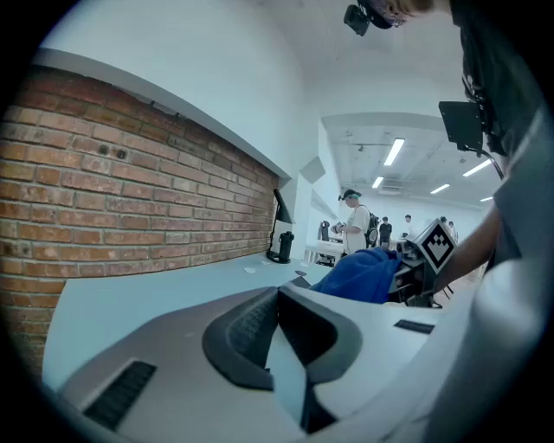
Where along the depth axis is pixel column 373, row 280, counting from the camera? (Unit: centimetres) 15.0 cm
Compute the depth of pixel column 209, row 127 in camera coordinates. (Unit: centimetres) 48.3 cm
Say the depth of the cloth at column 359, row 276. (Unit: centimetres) 16.2 cm
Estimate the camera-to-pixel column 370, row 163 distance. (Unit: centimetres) 354.3 cm
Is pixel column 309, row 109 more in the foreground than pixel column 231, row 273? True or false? false
